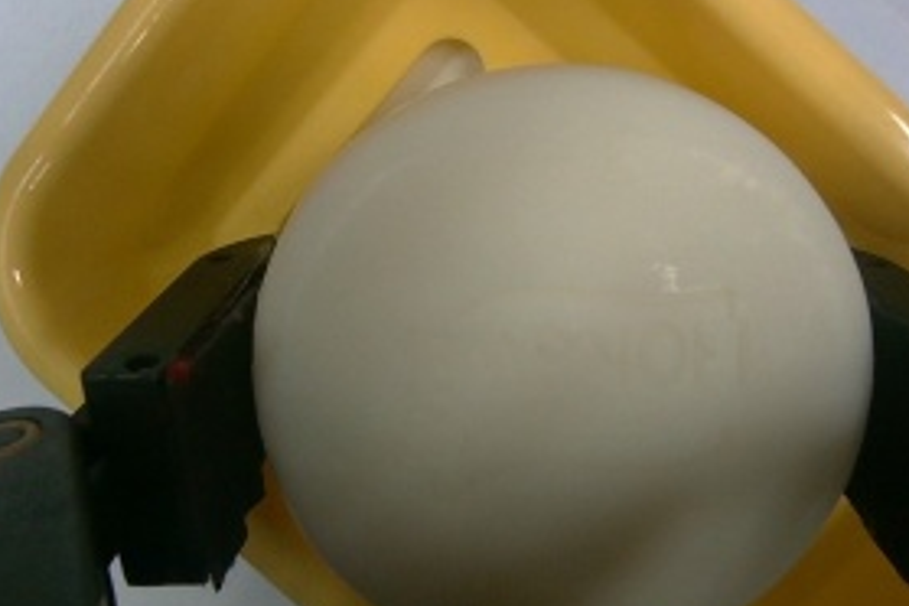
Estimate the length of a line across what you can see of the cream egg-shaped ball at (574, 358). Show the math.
Actual size ≈ 6.8 cm
Endpoints: (255, 358), (871, 358)
Size in pixels = 871 - 255 = 616 px
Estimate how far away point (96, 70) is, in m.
0.08
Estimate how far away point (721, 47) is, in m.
0.07
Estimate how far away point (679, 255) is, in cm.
6.8
